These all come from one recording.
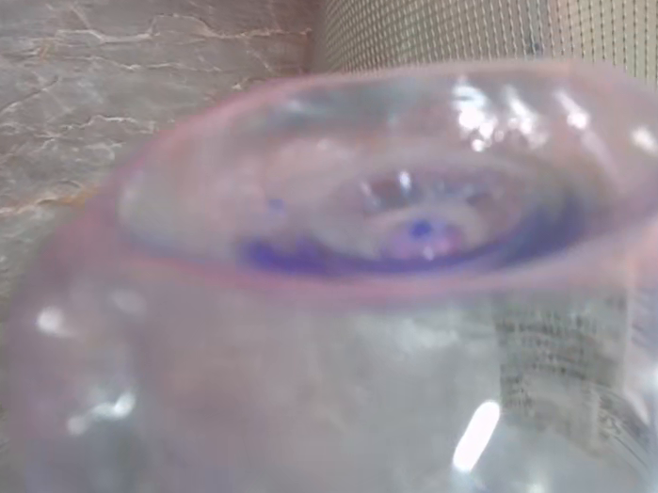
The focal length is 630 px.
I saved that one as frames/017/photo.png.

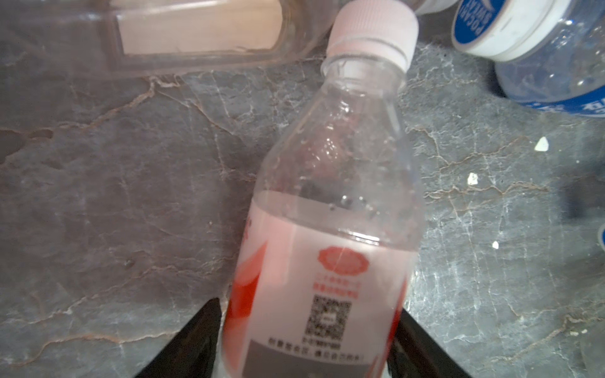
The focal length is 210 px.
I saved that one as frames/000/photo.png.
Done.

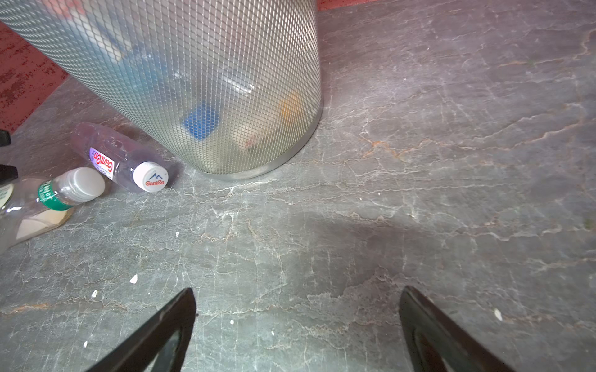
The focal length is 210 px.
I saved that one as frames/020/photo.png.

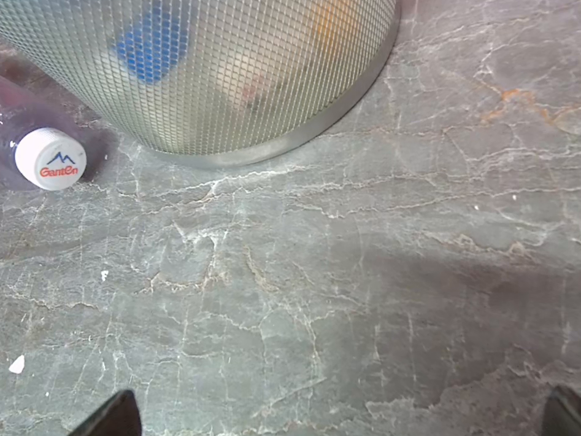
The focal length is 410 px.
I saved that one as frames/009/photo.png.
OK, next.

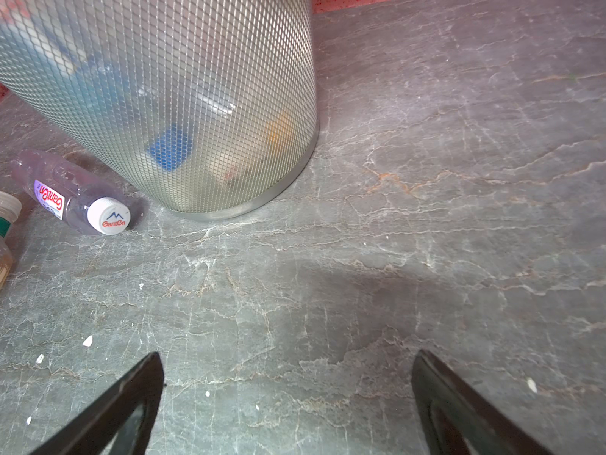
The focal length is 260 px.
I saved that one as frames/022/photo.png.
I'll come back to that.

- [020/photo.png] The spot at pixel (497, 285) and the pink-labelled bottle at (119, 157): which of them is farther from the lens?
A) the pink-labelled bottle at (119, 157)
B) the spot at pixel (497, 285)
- A)
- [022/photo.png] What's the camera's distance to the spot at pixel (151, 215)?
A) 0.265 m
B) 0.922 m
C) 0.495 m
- A)
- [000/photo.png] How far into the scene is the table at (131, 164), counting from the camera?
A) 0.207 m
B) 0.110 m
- B)
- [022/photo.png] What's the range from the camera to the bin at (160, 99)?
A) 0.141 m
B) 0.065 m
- A)
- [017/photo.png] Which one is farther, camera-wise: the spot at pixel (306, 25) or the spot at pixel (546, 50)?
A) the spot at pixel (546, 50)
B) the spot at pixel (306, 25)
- B)
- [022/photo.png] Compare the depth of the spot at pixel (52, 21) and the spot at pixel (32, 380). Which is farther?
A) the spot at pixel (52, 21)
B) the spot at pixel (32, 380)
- B)
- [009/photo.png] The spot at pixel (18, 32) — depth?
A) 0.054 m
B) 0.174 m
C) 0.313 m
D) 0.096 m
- B)
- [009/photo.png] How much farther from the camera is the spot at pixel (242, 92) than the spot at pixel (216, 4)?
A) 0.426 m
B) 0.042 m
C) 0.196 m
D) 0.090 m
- B)
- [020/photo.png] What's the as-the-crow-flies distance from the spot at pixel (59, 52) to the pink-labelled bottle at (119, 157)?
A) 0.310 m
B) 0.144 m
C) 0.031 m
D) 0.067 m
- B)
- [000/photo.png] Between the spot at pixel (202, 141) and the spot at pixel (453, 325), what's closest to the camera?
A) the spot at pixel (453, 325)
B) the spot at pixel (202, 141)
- B)
